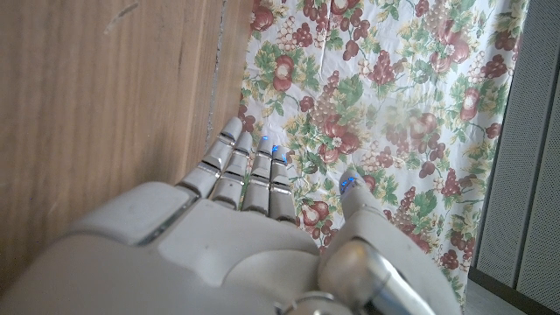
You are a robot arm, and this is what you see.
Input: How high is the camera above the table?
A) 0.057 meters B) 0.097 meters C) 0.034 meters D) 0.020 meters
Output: B
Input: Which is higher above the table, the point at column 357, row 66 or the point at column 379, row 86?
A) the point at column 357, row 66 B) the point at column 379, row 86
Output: B
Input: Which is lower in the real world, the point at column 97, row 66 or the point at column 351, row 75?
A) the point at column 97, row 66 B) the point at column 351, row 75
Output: A
